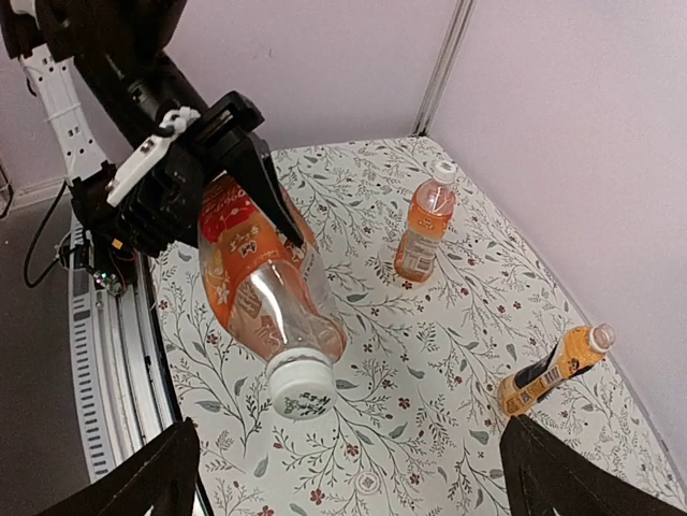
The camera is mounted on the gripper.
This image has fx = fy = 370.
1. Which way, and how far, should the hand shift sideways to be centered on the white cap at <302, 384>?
Left by 19 millimetres.
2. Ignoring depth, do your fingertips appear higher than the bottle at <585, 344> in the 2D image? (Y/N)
N.
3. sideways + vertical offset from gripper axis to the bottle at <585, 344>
Right by 262 millimetres; down by 142 millimetres.
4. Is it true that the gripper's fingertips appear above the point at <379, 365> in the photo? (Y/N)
N.
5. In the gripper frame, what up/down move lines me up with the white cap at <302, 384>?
Down by 20 millimetres.
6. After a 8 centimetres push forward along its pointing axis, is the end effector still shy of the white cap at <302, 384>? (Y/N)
N.
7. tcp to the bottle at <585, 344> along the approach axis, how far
About 197 millimetres.
